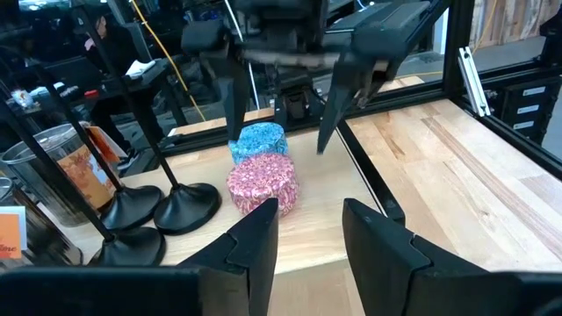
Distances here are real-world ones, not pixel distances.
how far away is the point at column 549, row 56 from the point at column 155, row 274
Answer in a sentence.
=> The Euclidean distance from the point at column 155, row 274 to the point at column 549, row 56 measures 0.925 meters.
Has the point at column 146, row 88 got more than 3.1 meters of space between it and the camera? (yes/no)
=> No.
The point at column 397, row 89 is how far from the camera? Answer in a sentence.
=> The distance from the camera to the point at column 397, row 89 comes out to 0.753 meters.
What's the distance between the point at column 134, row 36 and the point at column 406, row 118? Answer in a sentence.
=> As the crow flies, the point at column 134, row 36 to the point at column 406, row 118 is 2.550 meters.
